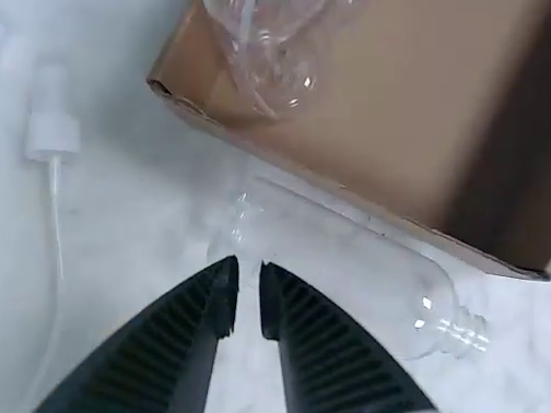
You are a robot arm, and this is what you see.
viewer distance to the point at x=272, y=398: 21.5 cm
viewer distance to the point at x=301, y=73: 23.3 cm
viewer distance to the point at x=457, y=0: 23.6 cm
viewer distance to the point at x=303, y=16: 22.4 cm
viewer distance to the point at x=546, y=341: 21.7 cm
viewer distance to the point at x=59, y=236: 22.6 cm
